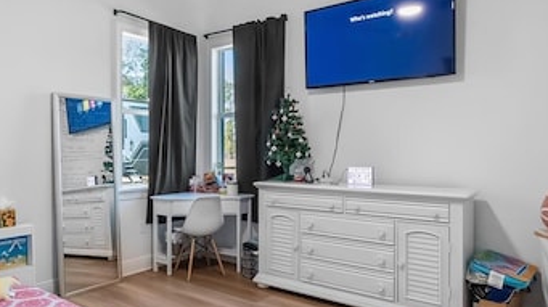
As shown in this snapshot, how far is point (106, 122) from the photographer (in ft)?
11.7

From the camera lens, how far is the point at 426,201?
2.86 metres

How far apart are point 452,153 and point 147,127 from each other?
2.57 metres

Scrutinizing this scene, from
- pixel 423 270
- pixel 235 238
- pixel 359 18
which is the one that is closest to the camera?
pixel 423 270

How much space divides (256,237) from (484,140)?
2.07 m

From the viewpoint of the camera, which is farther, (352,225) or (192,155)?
(192,155)

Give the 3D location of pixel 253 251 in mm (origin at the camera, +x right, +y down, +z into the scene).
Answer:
(-208, 900, 3840)

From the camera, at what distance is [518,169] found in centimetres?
304

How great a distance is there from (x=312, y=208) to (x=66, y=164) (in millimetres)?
1982

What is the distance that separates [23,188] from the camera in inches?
117

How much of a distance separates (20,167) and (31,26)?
3.51 feet

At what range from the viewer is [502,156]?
10.1 ft

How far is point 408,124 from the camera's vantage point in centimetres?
344

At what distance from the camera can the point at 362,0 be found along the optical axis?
11.6 feet

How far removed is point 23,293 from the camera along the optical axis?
2.32m

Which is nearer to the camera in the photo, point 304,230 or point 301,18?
point 304,230

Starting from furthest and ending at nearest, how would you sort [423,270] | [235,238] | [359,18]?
1. [235,238]
2. [359,18]
3. [423,270]

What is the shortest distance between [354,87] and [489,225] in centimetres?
144

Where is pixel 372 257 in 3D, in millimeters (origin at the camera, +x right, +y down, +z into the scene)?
(658, 733, 3032)

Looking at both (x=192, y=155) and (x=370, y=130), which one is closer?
(x=370, y=130)

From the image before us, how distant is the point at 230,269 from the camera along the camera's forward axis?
4.10 meters

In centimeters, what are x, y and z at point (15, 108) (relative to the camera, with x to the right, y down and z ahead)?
(-191, -33, 294)

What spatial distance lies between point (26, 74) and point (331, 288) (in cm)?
279
